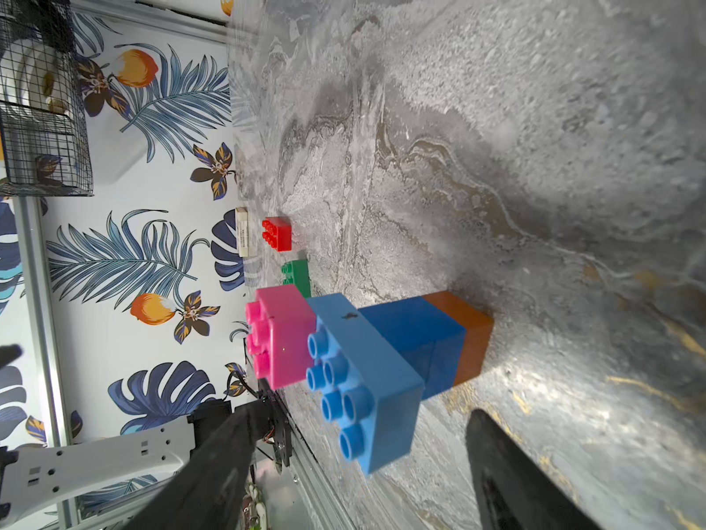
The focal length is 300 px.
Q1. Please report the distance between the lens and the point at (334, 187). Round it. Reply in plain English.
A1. Along the camera's viewing axis, the point at (334, 187) is 27 cm out.

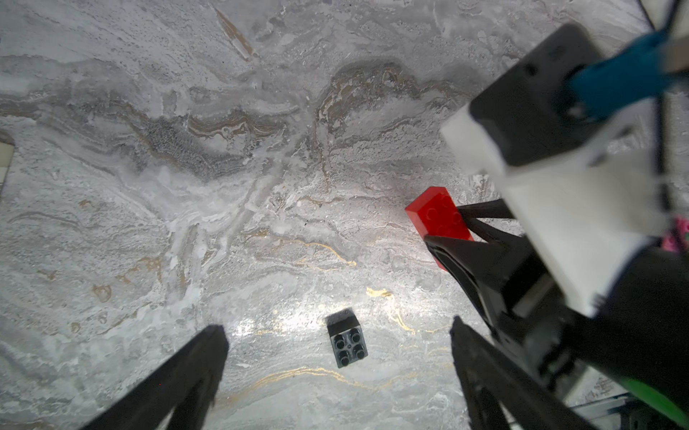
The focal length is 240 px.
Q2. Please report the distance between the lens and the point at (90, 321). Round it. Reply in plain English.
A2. Along the camera's viewing axis, the point at (90, 321) is 21 cm out.

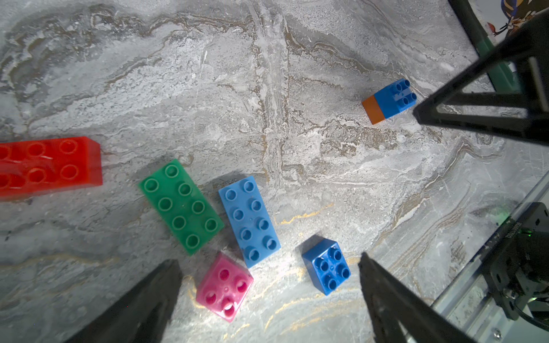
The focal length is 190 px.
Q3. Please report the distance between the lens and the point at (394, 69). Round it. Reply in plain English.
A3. Along the camera's viewing axis, the point at (394, 69) is 28 cm out.

